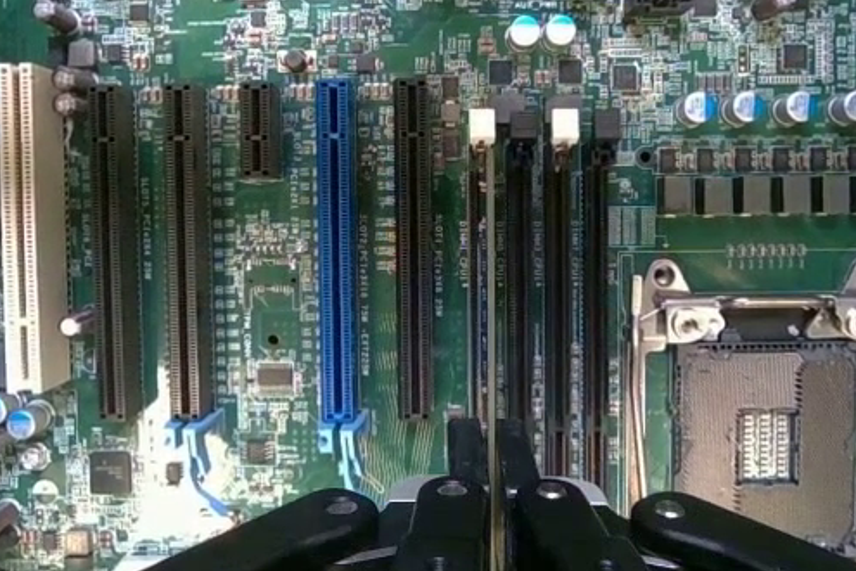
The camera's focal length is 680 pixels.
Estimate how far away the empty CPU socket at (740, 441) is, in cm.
18.5
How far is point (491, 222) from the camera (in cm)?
17.7
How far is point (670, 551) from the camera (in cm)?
9.6
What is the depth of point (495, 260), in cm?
18.3
